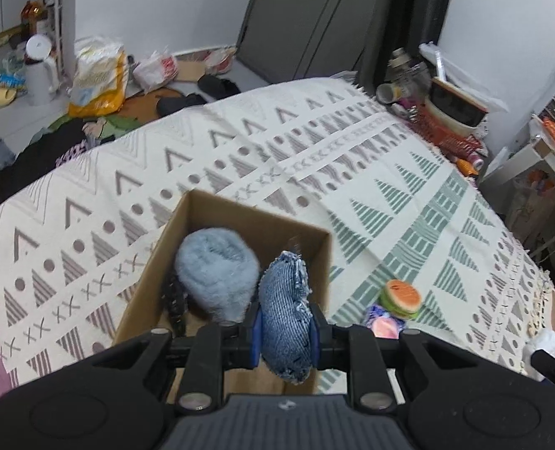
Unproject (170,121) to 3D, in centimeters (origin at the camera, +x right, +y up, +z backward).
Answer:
(-17.9, 17.4, -47.5)

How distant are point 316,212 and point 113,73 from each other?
1.01m

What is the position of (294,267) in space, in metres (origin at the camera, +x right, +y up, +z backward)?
(0.008, -0.020, -0.143)

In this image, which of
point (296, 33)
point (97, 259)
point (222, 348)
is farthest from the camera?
point (296, 33)

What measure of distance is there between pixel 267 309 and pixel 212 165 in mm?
345

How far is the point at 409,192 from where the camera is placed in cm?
53.2

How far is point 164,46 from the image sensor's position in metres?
1.20

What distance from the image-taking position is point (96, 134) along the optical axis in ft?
3.17

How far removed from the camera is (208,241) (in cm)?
29.6

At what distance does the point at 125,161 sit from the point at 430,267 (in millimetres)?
475

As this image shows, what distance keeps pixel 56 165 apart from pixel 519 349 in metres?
1.22

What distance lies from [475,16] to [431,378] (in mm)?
1192

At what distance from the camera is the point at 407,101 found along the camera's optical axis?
808 mm

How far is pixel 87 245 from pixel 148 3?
119.0cm

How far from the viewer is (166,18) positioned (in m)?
1.09

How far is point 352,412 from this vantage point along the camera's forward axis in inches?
2.15

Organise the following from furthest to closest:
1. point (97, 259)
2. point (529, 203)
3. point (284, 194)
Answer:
point (529, 203)
point (284, 194)
point (97, 259)

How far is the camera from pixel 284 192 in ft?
1.44

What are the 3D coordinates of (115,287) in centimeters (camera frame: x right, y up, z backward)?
(-17.9, -6.7, -30.2)

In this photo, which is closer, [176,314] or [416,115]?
[176,314]

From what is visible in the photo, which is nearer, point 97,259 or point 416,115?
point 97,259

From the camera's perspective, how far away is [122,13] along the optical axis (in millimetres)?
910

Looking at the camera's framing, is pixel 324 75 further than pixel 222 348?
Yes
